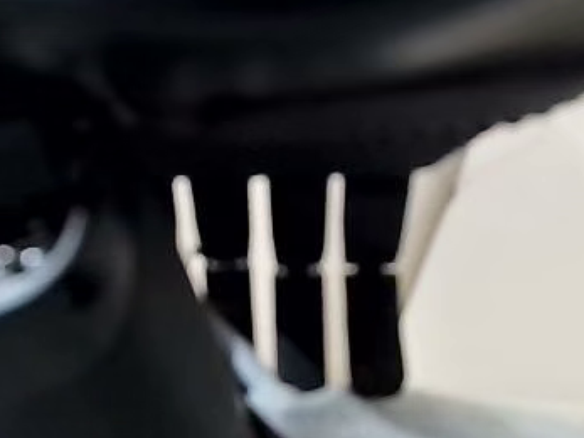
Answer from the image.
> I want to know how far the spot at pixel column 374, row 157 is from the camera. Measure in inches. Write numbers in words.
three inches
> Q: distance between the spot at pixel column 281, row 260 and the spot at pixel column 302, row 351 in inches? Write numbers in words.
one inch
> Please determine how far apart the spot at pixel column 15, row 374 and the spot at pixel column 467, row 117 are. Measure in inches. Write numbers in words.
three inches
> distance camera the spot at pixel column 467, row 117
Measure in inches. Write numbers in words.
three inches
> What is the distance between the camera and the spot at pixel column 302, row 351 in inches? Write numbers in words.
five inches
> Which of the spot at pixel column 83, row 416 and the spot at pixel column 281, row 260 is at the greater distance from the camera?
the spot at pixel column 281, row 260
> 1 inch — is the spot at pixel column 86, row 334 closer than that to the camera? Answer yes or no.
no
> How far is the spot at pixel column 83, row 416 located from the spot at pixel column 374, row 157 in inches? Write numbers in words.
two inches
